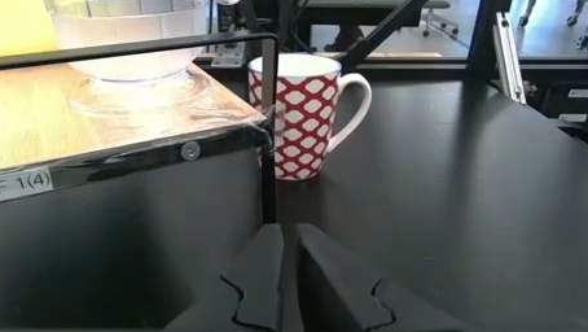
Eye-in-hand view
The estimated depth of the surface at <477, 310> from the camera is 0.272 m.
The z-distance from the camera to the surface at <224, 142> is 0.161 m.
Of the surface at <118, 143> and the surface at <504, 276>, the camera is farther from the surface at <504, 276>.
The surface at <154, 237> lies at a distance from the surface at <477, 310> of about 0.231 m.
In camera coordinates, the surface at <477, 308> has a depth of 0.274 m.
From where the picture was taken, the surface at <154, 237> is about 0.319 m away.
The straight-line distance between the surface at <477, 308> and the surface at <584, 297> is 0.072 m.
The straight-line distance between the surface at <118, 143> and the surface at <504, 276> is 0.273 m.
